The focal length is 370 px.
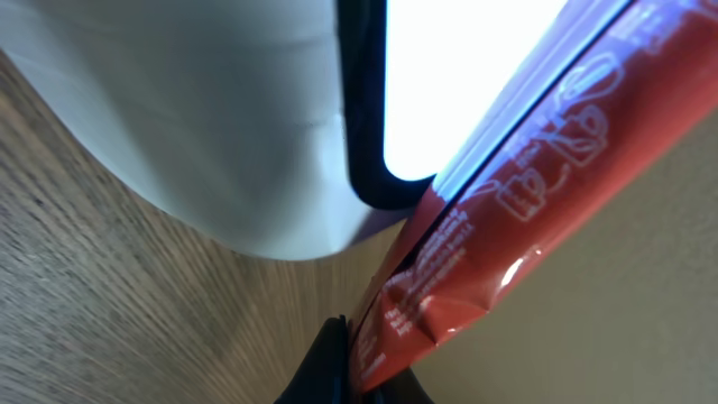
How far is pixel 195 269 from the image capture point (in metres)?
0.132

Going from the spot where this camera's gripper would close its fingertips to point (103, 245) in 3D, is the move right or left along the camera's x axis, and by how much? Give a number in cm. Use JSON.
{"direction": "left", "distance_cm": 6.9}

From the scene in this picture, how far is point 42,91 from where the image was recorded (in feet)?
0.227

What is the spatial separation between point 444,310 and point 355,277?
0.208 m

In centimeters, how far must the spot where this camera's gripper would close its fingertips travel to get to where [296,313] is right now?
13.2

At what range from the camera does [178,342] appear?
0.479 feet

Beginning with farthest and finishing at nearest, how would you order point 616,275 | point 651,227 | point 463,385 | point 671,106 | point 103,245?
point 463,385, point 616,275, point 651,227, point 103,245, point 671,106

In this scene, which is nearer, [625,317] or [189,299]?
[189,299]

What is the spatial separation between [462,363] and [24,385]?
0.345 metres

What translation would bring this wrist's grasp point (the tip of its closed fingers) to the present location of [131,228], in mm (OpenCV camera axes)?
(-64, -27, 9)

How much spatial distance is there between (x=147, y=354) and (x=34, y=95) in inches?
3.99

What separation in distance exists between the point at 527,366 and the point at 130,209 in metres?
0.303

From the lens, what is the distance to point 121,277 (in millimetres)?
109

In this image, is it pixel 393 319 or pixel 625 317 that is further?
pixel 625 317

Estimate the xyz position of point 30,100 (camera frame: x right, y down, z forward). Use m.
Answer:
(-0.064, -0.020, 0.071)

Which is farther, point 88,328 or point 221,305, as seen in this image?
point 221,305

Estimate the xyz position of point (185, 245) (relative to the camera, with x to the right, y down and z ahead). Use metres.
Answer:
(-0.058, 0.015, 0.123)

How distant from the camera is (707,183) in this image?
14.1cm

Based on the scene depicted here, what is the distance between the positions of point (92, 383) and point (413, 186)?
5.14 inches

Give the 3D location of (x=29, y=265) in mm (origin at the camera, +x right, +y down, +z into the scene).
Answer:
(-79, 16, 87)

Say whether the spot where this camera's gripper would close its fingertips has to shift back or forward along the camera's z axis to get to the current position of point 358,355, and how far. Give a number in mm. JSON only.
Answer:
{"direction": "back", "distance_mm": 26}

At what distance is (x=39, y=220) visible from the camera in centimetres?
8.4

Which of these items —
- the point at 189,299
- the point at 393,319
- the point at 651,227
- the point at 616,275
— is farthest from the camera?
the point at 616,275

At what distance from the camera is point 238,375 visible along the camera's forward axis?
0.657 feet

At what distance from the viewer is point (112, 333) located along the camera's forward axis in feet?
0.385

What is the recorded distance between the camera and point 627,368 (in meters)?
0.219
